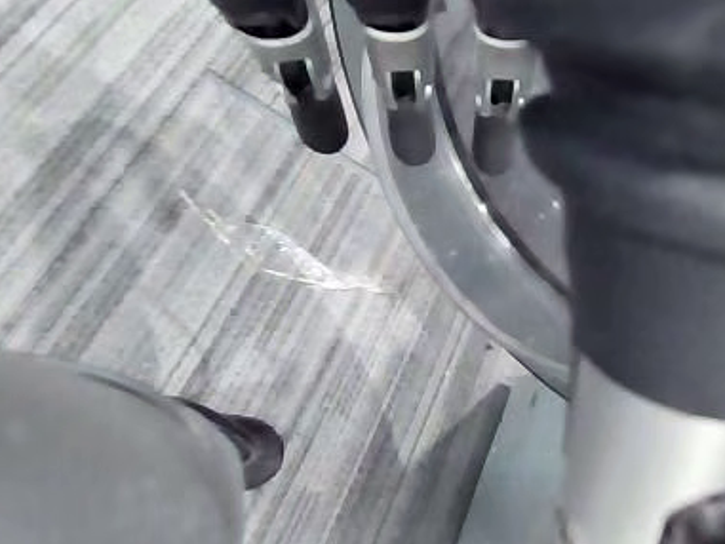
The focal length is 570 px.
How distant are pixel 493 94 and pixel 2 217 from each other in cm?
51.1

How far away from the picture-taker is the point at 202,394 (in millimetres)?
550

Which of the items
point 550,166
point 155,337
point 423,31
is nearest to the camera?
point 550,166

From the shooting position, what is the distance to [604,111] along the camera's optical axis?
2.01 inches

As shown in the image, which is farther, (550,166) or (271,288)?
(271,288)

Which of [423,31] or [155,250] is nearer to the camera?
[423,31]

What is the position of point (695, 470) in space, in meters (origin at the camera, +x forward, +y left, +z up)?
(0.064, -0.040, -0.024)

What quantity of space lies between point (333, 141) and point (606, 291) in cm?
17.9

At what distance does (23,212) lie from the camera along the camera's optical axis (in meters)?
0.55

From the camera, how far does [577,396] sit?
75 mm

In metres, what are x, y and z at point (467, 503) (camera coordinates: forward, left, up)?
(0.604, -0.111, -0.245)

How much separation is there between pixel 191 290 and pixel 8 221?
149mm

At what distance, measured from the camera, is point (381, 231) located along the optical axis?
0.64 metres

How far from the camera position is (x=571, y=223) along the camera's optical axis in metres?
0.06

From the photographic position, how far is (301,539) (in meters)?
0.55

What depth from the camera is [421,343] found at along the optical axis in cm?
62.7

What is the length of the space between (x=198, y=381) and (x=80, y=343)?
96 millimetres

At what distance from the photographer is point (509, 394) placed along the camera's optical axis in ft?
2.11

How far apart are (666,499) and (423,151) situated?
15.3 centimetres

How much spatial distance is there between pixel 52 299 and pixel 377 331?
282 mm

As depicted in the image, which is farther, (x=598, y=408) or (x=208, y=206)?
(x=208, y=206)

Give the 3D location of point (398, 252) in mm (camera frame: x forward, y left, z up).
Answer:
(642, -41, 22)

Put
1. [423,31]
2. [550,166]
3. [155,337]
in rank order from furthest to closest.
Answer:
[155,337] > [423,31] > [550,166]
